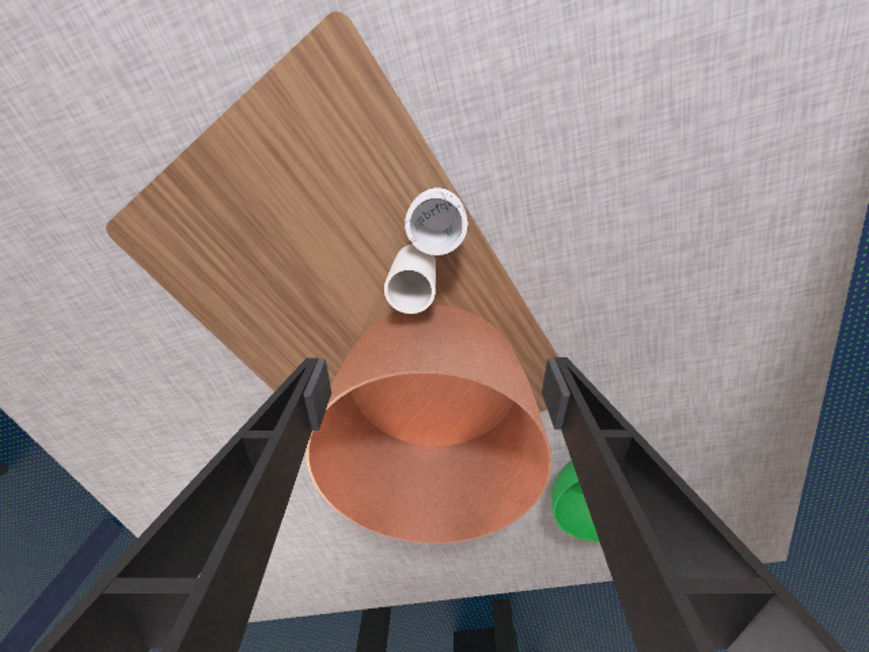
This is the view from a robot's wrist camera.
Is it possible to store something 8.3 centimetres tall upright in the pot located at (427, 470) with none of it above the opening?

Yep

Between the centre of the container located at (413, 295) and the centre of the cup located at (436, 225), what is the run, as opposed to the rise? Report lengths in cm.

5.4 centimetres

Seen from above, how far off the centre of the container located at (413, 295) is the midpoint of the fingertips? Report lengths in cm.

7.1 centimetres

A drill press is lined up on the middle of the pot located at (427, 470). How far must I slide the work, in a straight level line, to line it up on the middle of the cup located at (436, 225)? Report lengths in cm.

19.0 centimetres

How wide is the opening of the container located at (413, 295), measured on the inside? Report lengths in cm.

3.7 centimetres

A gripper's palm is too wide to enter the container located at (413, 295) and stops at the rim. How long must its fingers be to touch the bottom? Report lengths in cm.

5.4 centimetres

